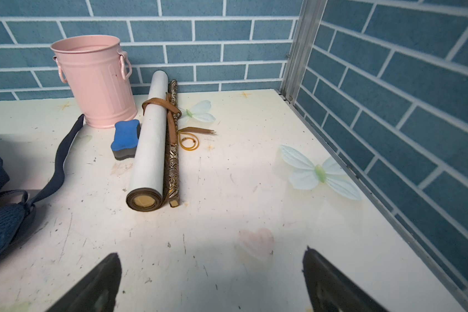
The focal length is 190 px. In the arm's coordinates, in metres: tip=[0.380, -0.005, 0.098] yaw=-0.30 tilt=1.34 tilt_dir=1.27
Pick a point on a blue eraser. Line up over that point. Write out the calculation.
Blue eraser: at (126, 139)
Going straight down, the gripper lands at: (206, 310)
Error right in the picture ≈ -0.116 m
Error up in the picture ≈ 0.181 m
Picture right, in the arm's axes = (cos(yaw), sin(yaw)) = (cos(-0.30), sin(-0.30)) = (0.955, -0.296)
Picture up, in the arm's axes = (-sin(yaw), cos(yaw)) = (0.296, 0.955)
Move = error right × picture right + error up × picture up = -0.116 × (0.955, -0.296) + 0.181 × (0.296, 0.955) = (-0.057, 0.207) m
Target = tip + move = (0.380, -0.005) + (-0.057, 0.207) = (0.323, 0.202) m
Distance to move = √((-0.057)² + 0.207²) = 0.215 m
Lined up to begin with (within 0.02 m)? 0.215 ≥ 0.02, so no
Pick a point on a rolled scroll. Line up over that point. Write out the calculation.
Rolled scroll: at (148, 144)
Going straight down, the gripper lands at: (206, 310)
Error right in the picture ≈ -0.076 m
Error up in the picture ≈ 0.157 m
Picture right, in the arm's axes = (cos(yaw), sin(yaw)) = (cos(-0.30), sin(-0.30)) = (0.955, -0.296)
Picture up, in the arm's axes = (-sin(yaw), cos(yaw)) = (0.296, 0.955)
Move = error right × picture right + error up × picture up = -0.076 × (0.955, -0.296) + 0.157 × (0.296, 0.955) = (-0.026, 0.172) m
Target = tip + move = (0.380, -0.005) + (-0.026, 0.172) = (0.354, 0.167) m
Distance to move = √((-0.026)² + 0.172²) = 0.174 m
Lined up to begin with (within 0.02 m)? 0.174 ≥ 0.02, so no
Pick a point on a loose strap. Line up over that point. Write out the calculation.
Loose strap: at (62, 158)
Going straight down, the gripper lands at: (206, 310)
Error right in the picture ≈ -0.202 m
Error up in the picture ≈ 0.159 m
Picture right, in the arm's axes = (cos(yaw), sin(yaw)) = (cos(-0.30), sin(-0.30)) = (0.955, -0.296)
Picture up, in the arm's axes = (-sin(yaw), cos(yaw)) = (0.296, 0.955)
Move = error right × picture right + error up × picture up = -0.202 × (0.955, -0.296) + 0.159 × (0.296, 0.955) = (-0.146, 0.212) m
Target = tip + move = (0.380, -0.005) + (-0.146, 0.212) = (0.234, 0.207) m
Distance to move = √((-0.146)² + 0.212²) = 0.257 m
Lined up to begin with (within 0.02 m)? 0.257 ≥ 0.02, so no
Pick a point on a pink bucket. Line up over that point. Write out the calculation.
Pink bucket: at (95, 80)
Going straight down, the gripper lands at: (206, 310)
Error right in the picture ≈ -0.164 m
Error up in the picture ≈ 0.240 m
Picture right, in the arm's axes = (cos(yaw), sin(yaw)) = (cos(-0.30), sin(-0.30)) = (0.955, -0.296)
Picture up, in the arm's axes = (-sin(yaw), cos(yaw)) = (0.296, 0.955)
Move = error right × picture right + error up × picture up = -0.164 × (0.955, -0.296) + 0.240 × (0.296, 0.955) = (-0.086, 0.278) m
Target = tip + move = (0.380, -0.005) + (-0.086, 0.278) = (0.294, 0.273) m
Distance to move = √((-0.086)² + 0.278²) = 0.291 m
Lined up to begin with (within 0.02 m)? 0.291 ≥ 0.02, so no
